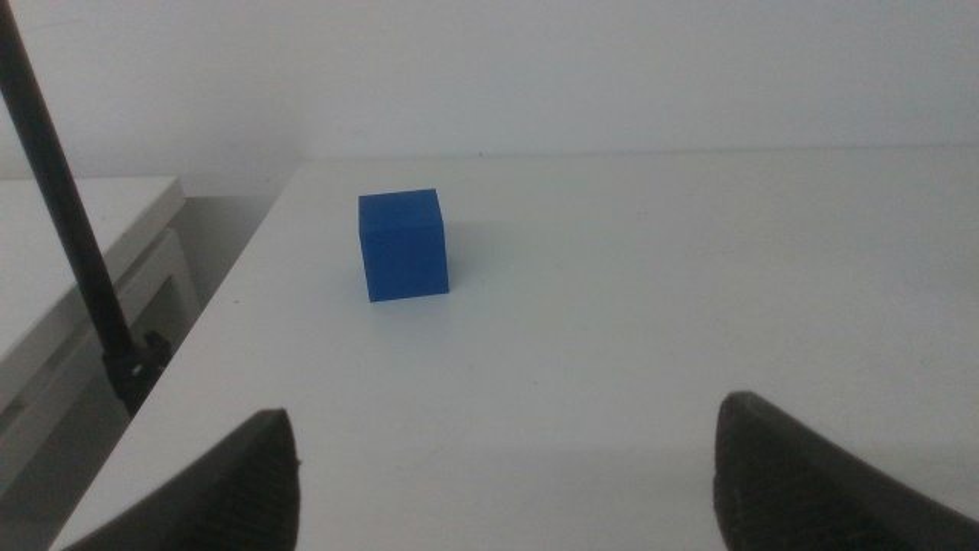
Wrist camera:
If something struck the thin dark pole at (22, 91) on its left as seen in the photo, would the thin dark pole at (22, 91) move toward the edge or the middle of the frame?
the middle
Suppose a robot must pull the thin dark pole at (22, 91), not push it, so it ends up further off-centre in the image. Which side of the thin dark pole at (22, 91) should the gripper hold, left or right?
left
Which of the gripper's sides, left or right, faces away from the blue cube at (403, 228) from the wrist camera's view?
right
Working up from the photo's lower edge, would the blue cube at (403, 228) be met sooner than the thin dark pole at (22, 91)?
yes
